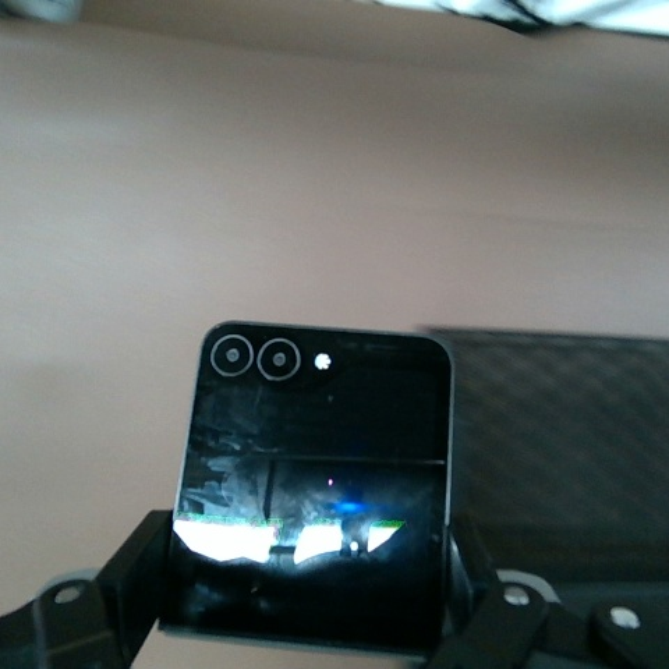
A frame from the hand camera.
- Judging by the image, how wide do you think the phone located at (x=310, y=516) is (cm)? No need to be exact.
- around 7cm
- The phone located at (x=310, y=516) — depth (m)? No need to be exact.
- around 0.14m
